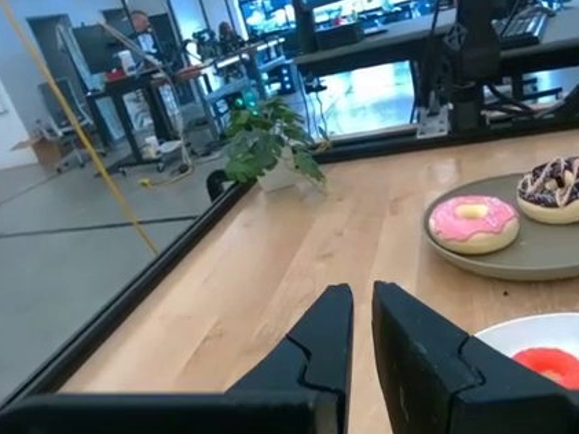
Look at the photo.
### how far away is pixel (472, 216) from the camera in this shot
The camera is 420 mm from pixel (472, 216).

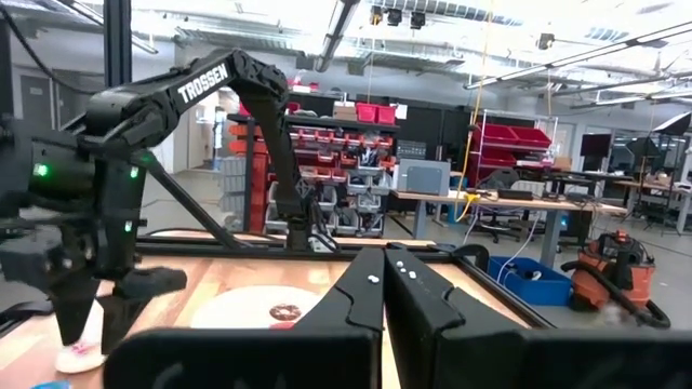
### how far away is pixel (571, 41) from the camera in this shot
The camera is 4104 mm from pixel (571, 41).

